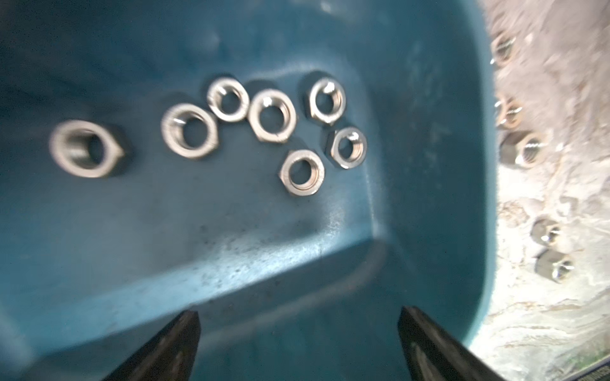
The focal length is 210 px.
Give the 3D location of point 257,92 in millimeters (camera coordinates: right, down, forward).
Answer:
(-22, -52, 115)

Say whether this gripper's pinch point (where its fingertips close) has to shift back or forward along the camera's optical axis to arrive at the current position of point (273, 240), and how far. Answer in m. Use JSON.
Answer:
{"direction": "forward", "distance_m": 0.038}

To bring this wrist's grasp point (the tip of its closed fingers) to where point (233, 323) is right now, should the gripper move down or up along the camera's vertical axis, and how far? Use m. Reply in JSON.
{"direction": "down", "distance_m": 0.028}

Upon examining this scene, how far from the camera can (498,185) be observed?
166 mm

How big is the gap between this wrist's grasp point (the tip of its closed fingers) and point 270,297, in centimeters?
5.0

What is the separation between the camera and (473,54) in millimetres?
70

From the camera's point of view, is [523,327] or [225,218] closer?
[225,218]

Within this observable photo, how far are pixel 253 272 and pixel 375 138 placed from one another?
10.9 cm

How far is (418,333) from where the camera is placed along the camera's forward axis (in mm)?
74

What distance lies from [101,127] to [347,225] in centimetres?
13.8

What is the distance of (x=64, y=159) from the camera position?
0.304ft

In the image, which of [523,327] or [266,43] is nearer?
[266,43]

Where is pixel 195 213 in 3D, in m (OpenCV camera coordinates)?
(-0.058, 0.010, 0.121)

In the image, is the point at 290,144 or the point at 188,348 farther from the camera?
the point at 290,144

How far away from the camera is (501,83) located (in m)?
0.148

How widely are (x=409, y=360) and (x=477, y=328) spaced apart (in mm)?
38

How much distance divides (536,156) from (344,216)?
15.5 centimetres

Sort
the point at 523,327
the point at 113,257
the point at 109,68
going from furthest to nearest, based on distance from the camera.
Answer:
the point at 523,327 > the point at 113,257 > the point at 109,68

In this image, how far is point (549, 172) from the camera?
174 millimetres

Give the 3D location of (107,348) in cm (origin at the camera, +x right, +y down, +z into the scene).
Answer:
(-11.3, 8.4, 12.5)

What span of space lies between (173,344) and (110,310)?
0.082m

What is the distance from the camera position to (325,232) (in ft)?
0.457

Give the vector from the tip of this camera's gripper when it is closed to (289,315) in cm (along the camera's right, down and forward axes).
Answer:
(-0.6, 2.5, 4.8)

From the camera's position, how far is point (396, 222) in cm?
13.5

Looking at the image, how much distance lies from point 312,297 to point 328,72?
13.3 centimetres

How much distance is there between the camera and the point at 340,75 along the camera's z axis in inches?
4.82

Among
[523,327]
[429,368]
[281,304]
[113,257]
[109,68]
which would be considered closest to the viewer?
[429,368]
